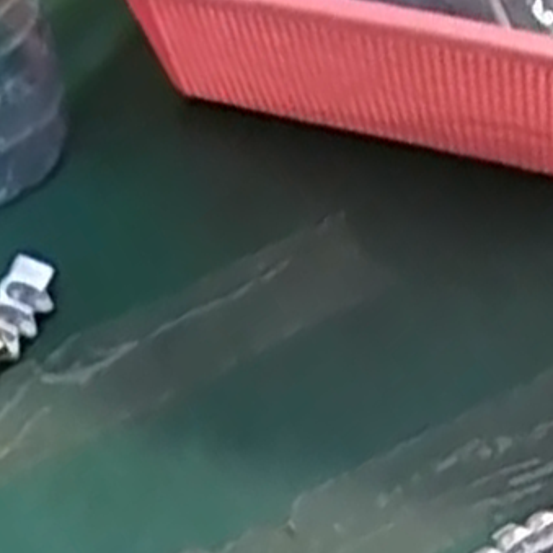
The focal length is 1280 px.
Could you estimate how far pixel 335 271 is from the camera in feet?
1.544

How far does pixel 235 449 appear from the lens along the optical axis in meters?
0.416

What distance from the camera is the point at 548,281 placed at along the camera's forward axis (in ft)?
1.513

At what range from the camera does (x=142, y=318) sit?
46.0cm

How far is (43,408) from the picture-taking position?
17.20 inches

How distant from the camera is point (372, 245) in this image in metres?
0.481

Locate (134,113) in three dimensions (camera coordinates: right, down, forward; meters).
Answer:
(-0.059, -0.068, 0.549)

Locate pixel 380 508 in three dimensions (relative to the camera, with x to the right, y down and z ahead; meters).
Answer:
(0.032, 0.072, 0.393)

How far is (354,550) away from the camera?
0.381 meters

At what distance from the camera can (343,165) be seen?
20.12 inches

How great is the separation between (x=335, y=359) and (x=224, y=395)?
1.57 inches

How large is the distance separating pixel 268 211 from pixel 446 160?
73 millimetres

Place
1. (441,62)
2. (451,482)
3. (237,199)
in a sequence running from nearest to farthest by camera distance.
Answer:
(451,482) < (441,62) < (237,199)

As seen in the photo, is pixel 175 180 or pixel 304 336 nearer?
pixel 304 336

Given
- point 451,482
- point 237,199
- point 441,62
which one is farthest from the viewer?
point 237,199

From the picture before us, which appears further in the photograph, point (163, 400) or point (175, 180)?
point (175, 180)

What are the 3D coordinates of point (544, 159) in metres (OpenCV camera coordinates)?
(0.100, -0.044, 0.477)

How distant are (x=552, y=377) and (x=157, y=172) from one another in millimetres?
186

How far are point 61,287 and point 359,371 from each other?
0.378 feet

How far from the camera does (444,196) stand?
497 millimetres

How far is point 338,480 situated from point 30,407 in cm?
11.0

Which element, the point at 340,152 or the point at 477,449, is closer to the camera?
the point at 477,449

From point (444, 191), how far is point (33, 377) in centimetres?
17.2
